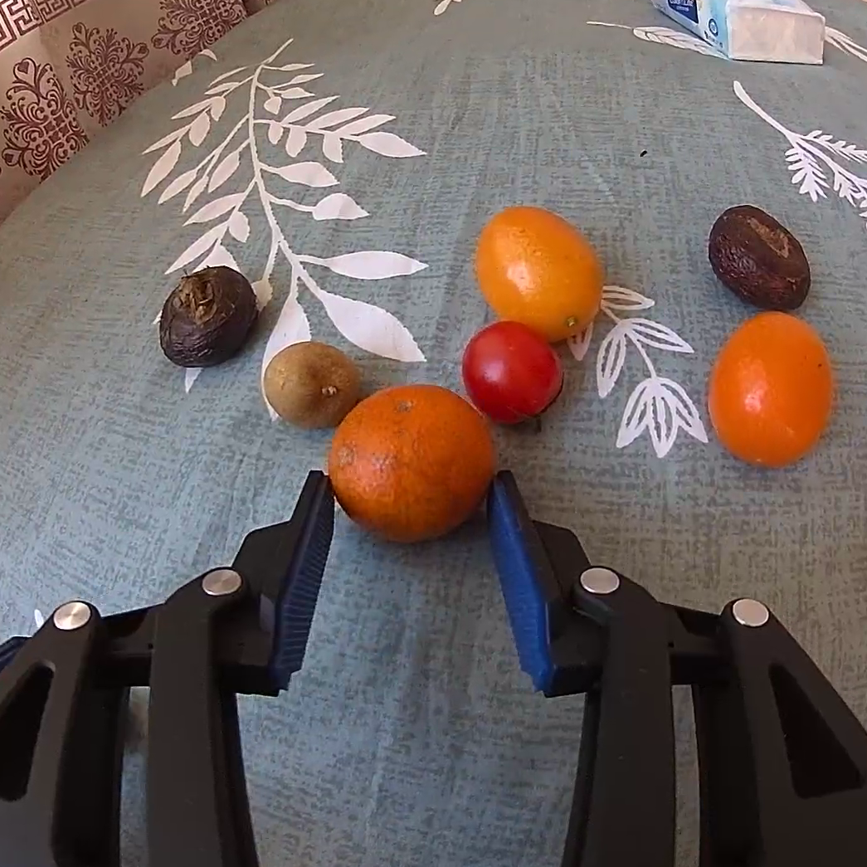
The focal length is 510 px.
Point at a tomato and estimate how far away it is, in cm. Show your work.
Location: (510, 367)
Edges: (473, 336), (546, 408)
Span in pixels = sqrt((546 - 473)**2 + (408 - 336)**2) = 103 px
True span ~ 2.8 cm
Distance from the camera = focal length * true span / span in pixels = 510 * 2.8 / 103 = 13.9 cm
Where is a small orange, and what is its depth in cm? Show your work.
Location: (413, 450)
Edges: (332, 484), (492, 441)
Span in pixels = sqrt((492 - 332)**2 + (484 - 441)**2) = 166 px
True span ~ 3.9 cm
Distance from the camera = focal length * true span / span in pixels = 510 * 3.9 / 166 = 12.0 cm
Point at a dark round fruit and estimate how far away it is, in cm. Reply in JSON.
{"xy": [754, 255], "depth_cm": 13.2}
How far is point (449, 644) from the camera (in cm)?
11.0
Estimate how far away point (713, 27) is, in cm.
23.9
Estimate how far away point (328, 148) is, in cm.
25.9
